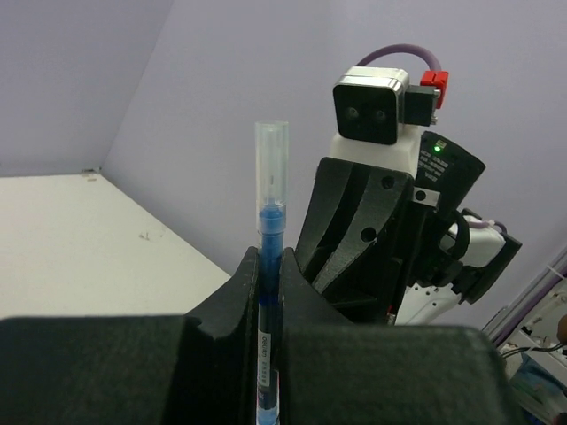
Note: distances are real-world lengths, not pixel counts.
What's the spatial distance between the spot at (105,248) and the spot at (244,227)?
0.32 m
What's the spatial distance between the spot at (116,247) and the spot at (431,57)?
0.66 m
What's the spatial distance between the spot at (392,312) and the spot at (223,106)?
0.75 m
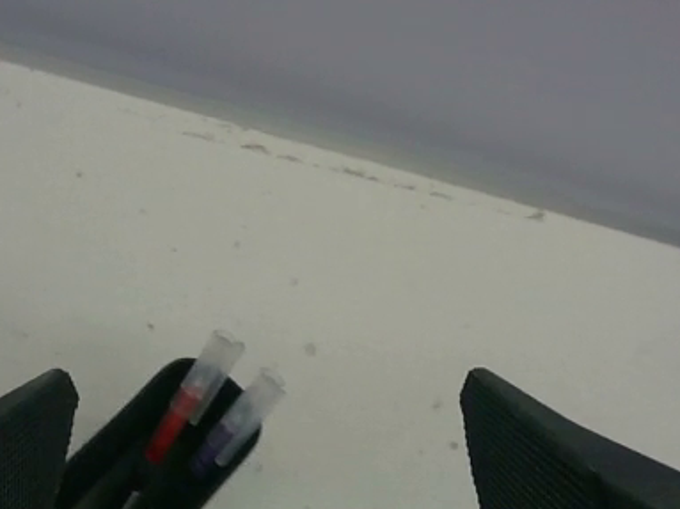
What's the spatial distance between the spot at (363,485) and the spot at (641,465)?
0.32 m
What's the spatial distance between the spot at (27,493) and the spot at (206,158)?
0.37 m
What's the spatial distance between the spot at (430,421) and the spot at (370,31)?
0.25 m
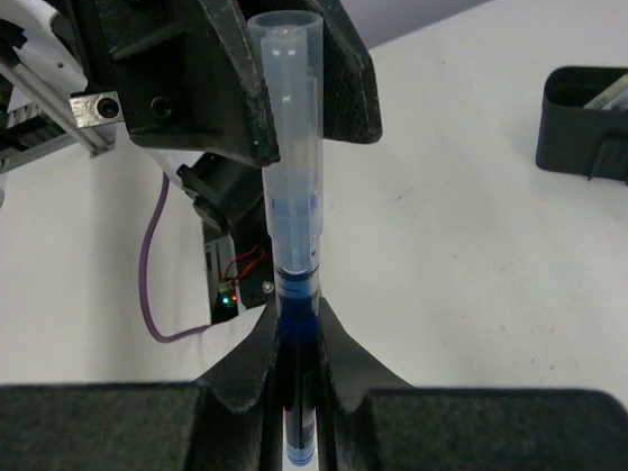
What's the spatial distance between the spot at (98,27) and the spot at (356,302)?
0.39 m
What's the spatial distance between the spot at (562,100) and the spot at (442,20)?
0.27 m
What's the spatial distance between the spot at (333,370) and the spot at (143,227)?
0.58 m
